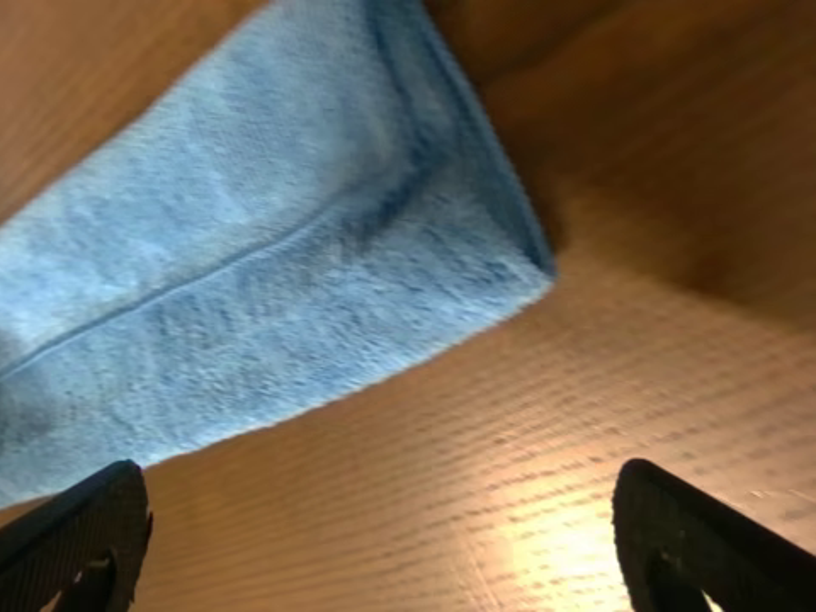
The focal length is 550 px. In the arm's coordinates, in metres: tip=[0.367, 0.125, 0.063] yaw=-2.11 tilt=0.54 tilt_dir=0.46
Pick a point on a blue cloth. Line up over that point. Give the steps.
Blue cloth: at (288, 238)
Spot straight below the gripper: (489, 390)
Offset right in the picture ≈ -0.057 m
Offset up in the picture ≈ 0.043 m
Picture right, in the arm's axes = (cos(yaw), sin(yaw)) = (cos(-2.11), sin(-2.11)) = (-0.513, -0.858)
Picture up, in the arm's axes = (-sin(yaw), cos(yaw)) = (0.858, -0.513)
Move = offset right × picture right + offset up × picture up = -0.057 × (-0.513, -0.858) + 0.043 × (0.858, -0.513) = (0.066, 0.027) m
New position = tip + move = (0.367, 0.125) + (0.066, 0.027) = (0.433, 0.152) m
Length of the move = √(0.066² + 0.027²) = 0.071 m
Lined up to begin with (within 0.02 m)? 0.071 ≥ 0.02, so no
